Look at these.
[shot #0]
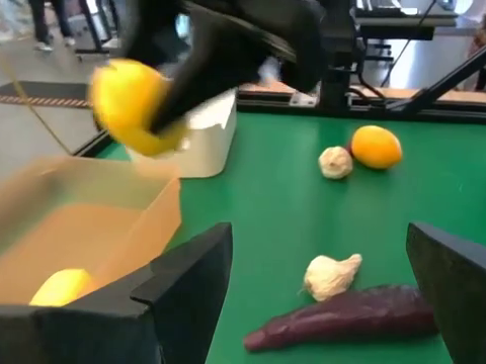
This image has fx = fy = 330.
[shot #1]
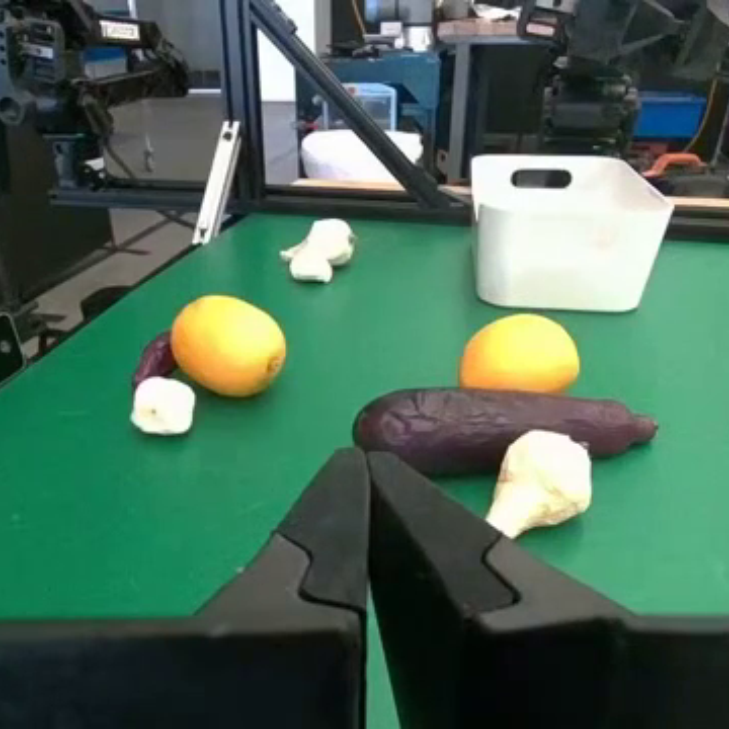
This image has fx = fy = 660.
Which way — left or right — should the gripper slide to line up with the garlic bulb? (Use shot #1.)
right
